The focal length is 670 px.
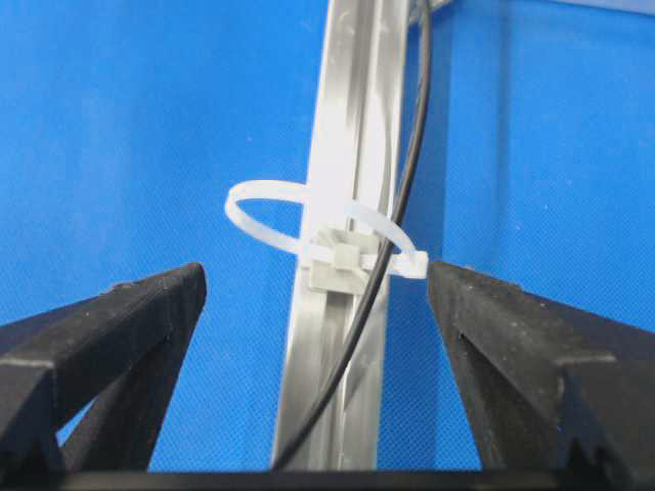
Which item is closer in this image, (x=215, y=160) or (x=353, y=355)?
(x=353, y=355)

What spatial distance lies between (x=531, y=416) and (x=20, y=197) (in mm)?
196

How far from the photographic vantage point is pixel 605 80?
27.4cm

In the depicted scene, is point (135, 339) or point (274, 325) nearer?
point (135, 339)

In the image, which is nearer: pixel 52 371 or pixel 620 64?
pixel 52 371

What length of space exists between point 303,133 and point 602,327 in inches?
6.62

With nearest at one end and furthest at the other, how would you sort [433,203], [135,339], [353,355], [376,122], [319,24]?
[135,339] < [353,355] < [376,122] < [433,203] < [319,24]

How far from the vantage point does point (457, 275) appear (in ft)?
0.462

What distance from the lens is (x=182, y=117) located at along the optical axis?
25.4 centimetres

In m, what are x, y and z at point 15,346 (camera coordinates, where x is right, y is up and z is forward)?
(-0.044, -0.013, 0.095)

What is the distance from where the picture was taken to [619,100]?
271mm

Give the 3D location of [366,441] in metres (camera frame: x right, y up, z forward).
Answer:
(0.012, -0.053, 0.189)

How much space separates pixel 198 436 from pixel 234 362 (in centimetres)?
2.6

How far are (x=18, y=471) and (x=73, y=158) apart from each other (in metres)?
0.185

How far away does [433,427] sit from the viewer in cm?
21.7

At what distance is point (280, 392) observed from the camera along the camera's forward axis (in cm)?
19.3

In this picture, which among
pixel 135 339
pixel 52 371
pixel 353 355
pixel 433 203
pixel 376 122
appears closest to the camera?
pixel 52 371

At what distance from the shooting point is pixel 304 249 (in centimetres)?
19.9

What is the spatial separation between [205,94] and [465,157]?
104 millimetres

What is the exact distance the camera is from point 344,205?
16.0cm

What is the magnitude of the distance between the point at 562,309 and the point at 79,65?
21.5cm

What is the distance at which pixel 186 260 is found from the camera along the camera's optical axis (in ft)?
0.766

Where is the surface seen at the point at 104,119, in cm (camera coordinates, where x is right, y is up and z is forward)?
(-8.3, 5.1, 25.2)
